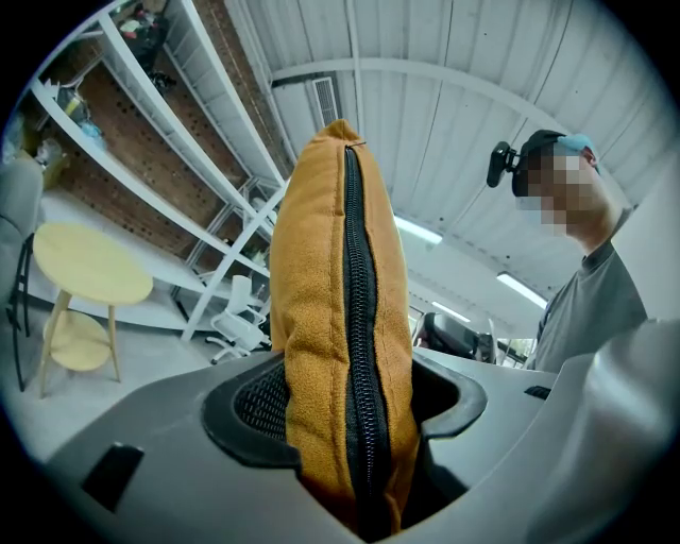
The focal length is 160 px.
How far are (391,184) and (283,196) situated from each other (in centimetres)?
145.4

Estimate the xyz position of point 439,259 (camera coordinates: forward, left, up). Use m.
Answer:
(2.905, -1.919, 0.243)

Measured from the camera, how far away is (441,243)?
215.2 centimetres

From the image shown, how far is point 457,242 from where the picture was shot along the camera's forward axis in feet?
6.91

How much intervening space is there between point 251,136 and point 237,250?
0.98 m

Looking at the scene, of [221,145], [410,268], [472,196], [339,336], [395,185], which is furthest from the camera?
[410,268]

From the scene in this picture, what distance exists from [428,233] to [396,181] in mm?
813

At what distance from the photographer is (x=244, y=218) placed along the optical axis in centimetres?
140.4

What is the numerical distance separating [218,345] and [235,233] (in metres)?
1.38

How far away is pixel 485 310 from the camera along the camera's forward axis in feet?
11.27

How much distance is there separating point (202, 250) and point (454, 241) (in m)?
3.34

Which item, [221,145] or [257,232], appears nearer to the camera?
[221,145]

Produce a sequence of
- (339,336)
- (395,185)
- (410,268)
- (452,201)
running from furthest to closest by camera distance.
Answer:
(410,268) > (395,185) > (452,201) > (339,336)

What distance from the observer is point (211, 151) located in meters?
1.11

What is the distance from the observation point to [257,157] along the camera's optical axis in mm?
1182

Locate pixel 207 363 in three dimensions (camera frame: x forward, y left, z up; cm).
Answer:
(112.1, 126.3, -86.4)

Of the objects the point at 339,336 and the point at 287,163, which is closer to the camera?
the point at 339,336

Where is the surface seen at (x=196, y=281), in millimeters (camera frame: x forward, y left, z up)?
(1186, 1358, -84)

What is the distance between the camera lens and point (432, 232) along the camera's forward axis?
74.25 inches

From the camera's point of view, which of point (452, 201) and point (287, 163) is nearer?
point (452, 201)

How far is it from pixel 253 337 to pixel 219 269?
73.2 centimetres

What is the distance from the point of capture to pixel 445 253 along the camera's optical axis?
2621mm

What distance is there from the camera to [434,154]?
1316 millimetres
